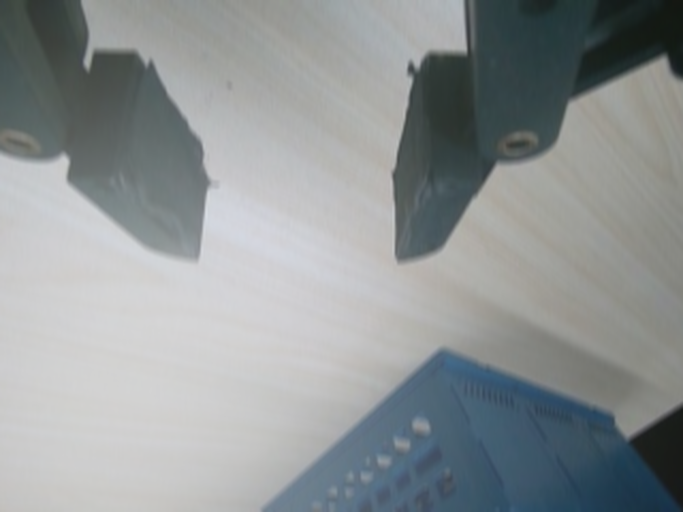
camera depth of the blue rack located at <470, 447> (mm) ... 247
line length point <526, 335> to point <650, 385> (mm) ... 186
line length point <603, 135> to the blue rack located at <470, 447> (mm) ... 169
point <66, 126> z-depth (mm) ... 67
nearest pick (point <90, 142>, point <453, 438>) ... point <90, 142>
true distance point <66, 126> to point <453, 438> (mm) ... 246
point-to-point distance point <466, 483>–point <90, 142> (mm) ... 241
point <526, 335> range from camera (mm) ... 297
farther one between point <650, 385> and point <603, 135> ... point <650, 385>
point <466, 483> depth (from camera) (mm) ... 240
